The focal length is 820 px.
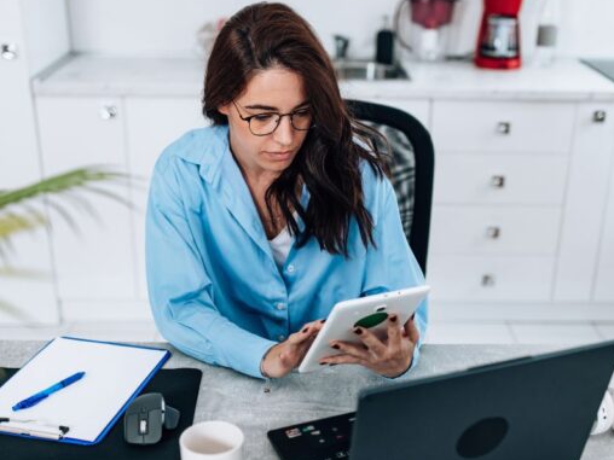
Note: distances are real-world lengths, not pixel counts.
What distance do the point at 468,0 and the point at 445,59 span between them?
0.23 metres

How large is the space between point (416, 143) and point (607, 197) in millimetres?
1394

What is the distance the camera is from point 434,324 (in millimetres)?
2991

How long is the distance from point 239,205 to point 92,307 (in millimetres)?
1652

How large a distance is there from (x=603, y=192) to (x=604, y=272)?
0.31 meters

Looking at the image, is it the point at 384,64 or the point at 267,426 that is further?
the point at 384,64

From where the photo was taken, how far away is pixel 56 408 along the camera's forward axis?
124 cm

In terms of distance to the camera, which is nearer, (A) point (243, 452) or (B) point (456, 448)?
(B) point (456, 448)

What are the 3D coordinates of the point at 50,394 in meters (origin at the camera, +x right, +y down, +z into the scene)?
(-0.39, 0.25, 1.27)

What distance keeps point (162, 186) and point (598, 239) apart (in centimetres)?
189

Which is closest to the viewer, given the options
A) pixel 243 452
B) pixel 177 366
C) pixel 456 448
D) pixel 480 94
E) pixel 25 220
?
pixel 25 220

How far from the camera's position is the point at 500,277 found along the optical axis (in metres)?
2.94

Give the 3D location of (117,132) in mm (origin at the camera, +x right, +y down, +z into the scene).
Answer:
(-620, -321, 2713)

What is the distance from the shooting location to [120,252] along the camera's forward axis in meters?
2.87

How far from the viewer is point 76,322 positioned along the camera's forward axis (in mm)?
2981

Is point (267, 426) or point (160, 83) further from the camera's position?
point (160, 83)

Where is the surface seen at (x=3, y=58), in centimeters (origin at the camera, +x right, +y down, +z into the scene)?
(-96, -54, 261)

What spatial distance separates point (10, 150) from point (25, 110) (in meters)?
0.15

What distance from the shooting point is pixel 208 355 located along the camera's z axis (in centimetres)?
138

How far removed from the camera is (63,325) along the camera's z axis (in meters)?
2.96

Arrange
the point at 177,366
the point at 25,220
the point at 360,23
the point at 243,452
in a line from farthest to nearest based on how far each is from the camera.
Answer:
the point at 360,23, the point at 177,366, the point at 243,452, the point at 25,220

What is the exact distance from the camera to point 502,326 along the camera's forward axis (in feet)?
9.80

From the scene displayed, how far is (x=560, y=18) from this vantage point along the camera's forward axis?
3122mm
